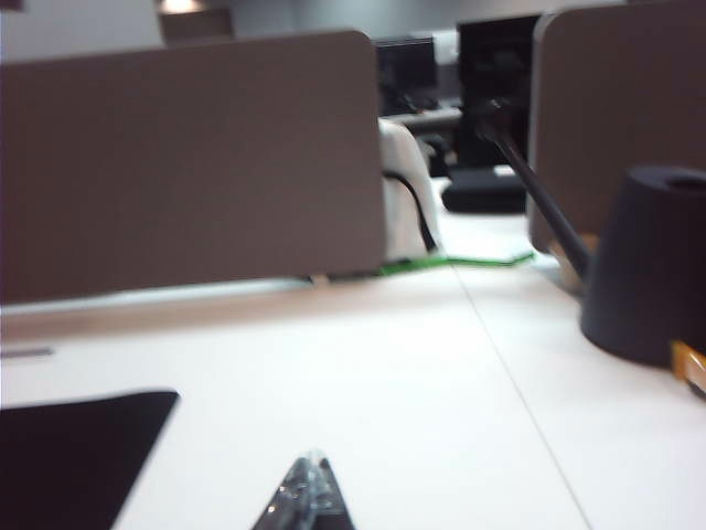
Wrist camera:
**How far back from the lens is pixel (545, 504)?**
Close to 341 mm.

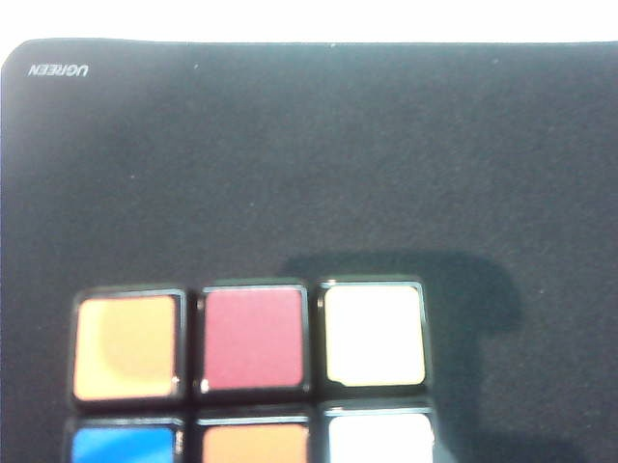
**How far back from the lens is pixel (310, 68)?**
Close to 199 mm.

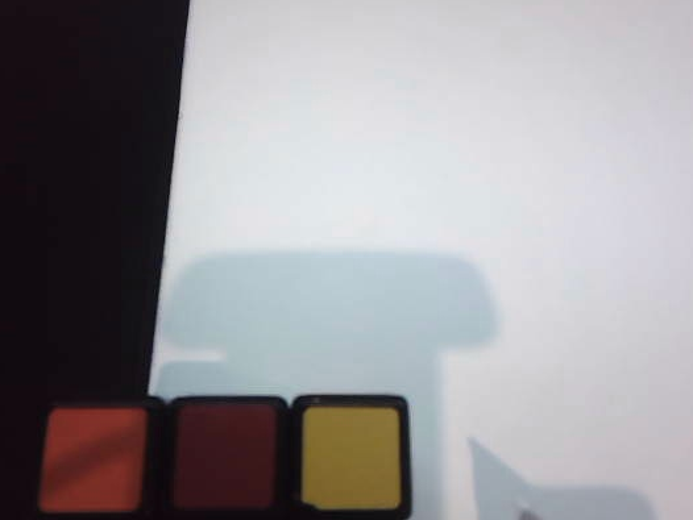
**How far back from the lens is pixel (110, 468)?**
Close to 92 mm.

